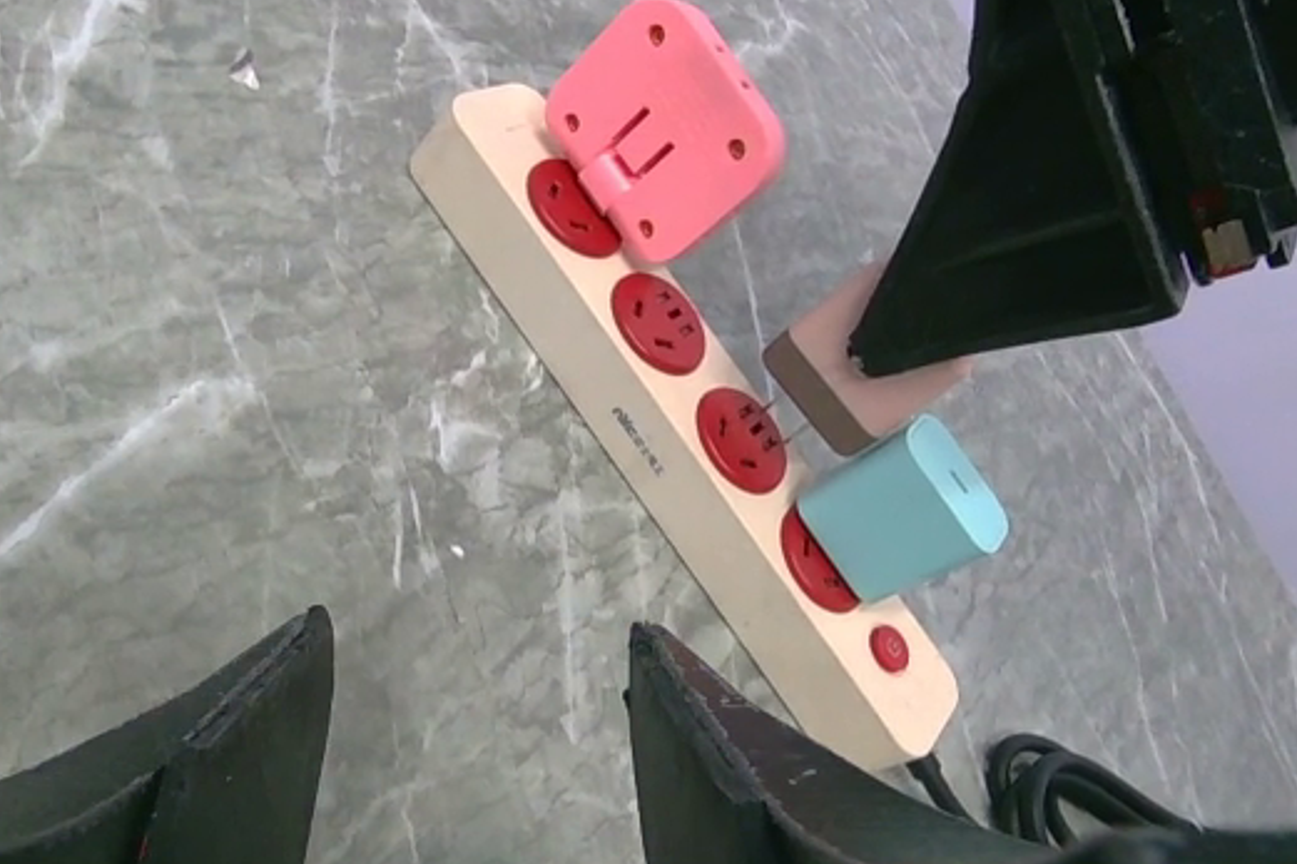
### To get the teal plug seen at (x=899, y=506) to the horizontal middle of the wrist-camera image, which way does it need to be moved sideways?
left

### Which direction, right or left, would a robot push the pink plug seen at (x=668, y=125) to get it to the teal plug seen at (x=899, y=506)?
right

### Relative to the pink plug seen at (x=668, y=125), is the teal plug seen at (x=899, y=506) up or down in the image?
down

